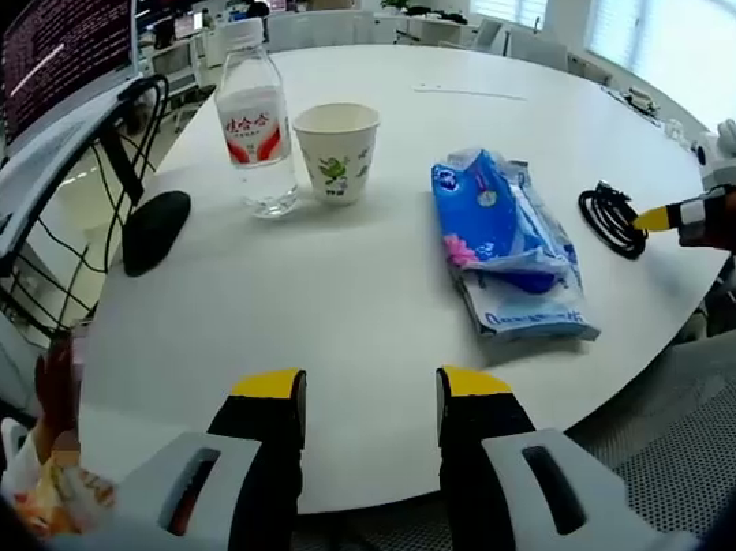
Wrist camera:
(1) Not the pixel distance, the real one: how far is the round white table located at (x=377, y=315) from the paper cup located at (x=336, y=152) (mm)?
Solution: 129
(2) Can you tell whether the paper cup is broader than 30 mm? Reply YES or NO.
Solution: YES.
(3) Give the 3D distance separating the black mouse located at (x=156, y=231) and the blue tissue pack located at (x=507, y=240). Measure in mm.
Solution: 307
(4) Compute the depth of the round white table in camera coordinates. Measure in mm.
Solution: 195
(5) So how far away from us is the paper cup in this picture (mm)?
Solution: 219
